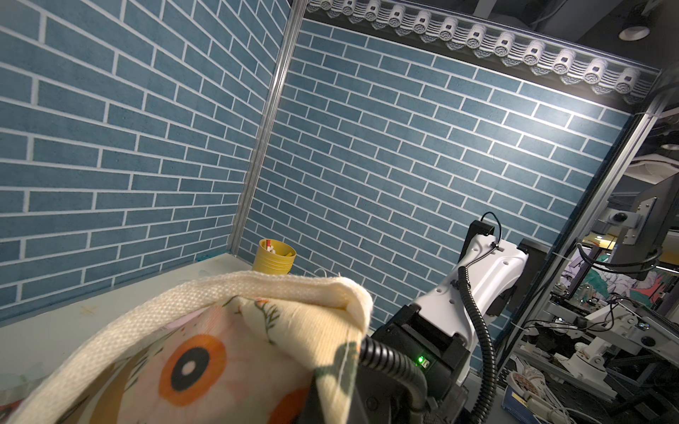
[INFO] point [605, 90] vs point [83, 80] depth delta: 24 cm
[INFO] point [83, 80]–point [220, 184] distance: 42 cm
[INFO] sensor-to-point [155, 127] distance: 53 cm
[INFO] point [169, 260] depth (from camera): 72 cm
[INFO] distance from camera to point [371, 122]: 79 cm
